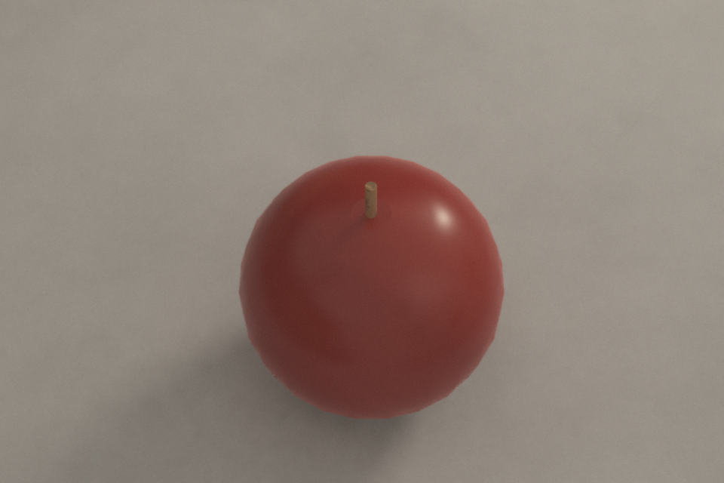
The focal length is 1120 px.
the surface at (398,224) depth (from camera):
251 mm
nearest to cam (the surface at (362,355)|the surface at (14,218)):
the surface at (362,355)
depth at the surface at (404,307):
245 mm
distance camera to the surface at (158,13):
376 mm
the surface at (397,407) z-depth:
260 mm
